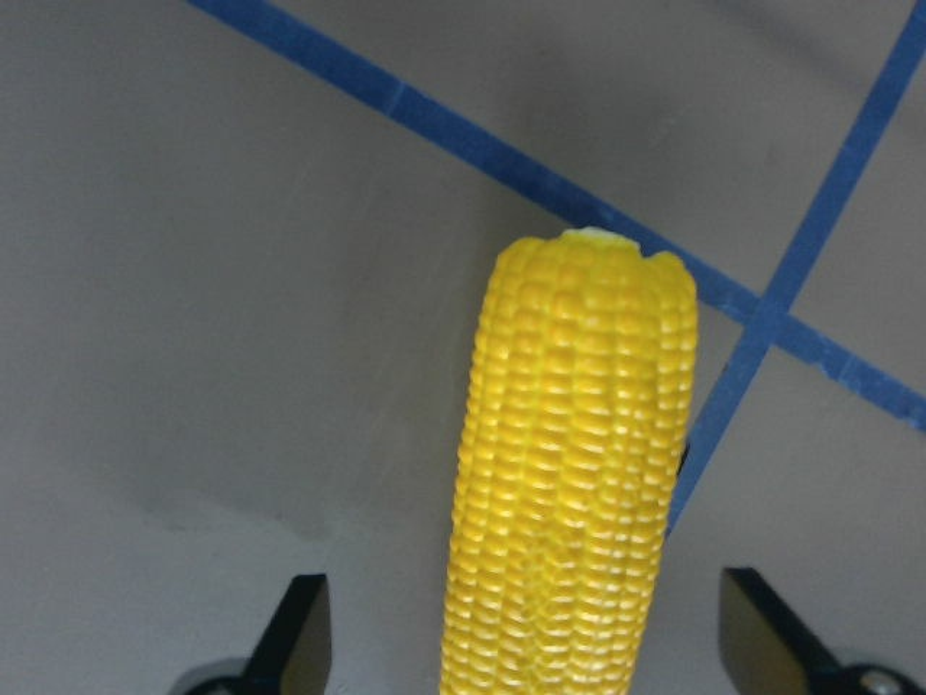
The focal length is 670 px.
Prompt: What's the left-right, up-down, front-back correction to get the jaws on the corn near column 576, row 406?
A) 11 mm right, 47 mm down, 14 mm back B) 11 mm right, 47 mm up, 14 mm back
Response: B) 11 mm right, 47 mm up, 14 mm back

